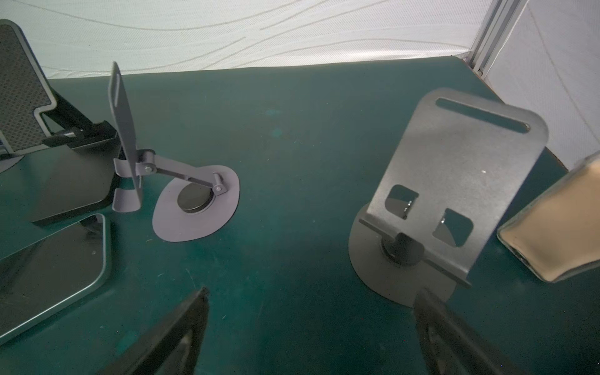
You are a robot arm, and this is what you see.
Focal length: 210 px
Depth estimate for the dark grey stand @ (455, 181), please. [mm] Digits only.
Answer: 107
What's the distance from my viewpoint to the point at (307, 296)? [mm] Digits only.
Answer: 153
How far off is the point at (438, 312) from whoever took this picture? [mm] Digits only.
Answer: 75
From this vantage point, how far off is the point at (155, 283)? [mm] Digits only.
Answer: 164
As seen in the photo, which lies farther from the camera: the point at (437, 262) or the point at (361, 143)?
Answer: point at (361, 143)
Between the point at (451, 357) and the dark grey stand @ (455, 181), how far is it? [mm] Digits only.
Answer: 72
